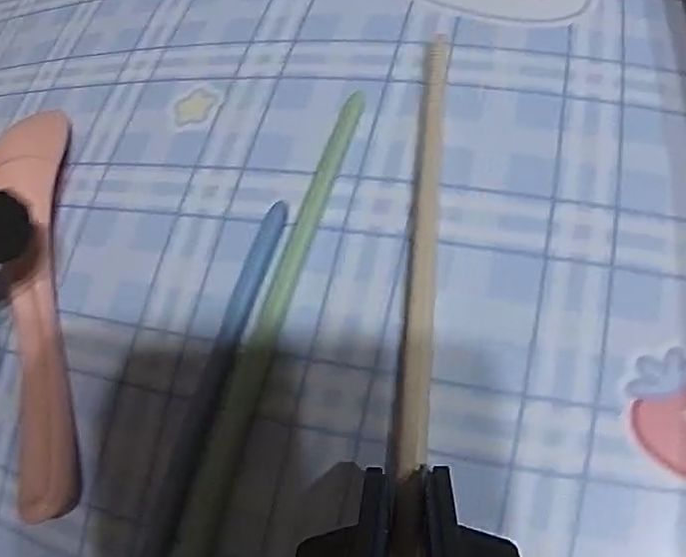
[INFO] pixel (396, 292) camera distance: 14.9 cm
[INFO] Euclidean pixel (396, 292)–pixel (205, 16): 13.5 cm
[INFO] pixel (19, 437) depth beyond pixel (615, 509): 4.5 cm
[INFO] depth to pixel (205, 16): 21.1 cm
